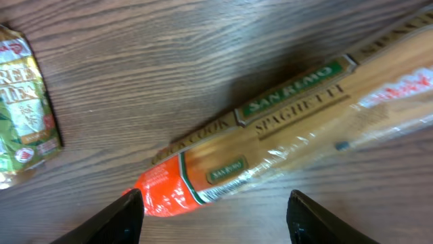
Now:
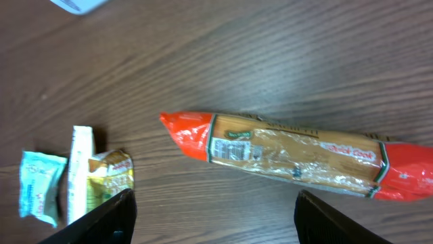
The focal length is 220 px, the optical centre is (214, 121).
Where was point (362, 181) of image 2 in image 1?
out of view
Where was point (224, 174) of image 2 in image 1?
[174, 55]
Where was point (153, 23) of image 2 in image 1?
out of view
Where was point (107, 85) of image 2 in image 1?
out of view
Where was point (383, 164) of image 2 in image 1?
out of view
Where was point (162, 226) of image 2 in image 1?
[99, 139]
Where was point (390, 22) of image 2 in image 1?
out of view
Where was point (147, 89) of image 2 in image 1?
out of view
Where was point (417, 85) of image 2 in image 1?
out of view
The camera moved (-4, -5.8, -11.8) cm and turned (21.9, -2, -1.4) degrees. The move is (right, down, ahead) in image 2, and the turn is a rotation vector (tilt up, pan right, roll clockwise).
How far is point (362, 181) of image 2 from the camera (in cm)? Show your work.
Match in image 1: out of view, so can't triangulate
Depth ≈ 22.3 cm
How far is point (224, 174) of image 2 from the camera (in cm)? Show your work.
Match in image 1: (174, 55)
Lens distortion: small
With the camera's turn undone = (174, 55) rotated by (-21.9, 2, 1.4) degrees = (184, 140)
Shift in x = 184 - 224 = -40 px
Pixels from centre = 184 - 214 = -30 px
Depth = (focal length × move right - pixels from centre × move ahead) / shift = (220 × (-4) - (-30) × (-11.8)) / (-40) = (-880 - 354) / (-40) = -1234 / (-40) = 30.9 cm
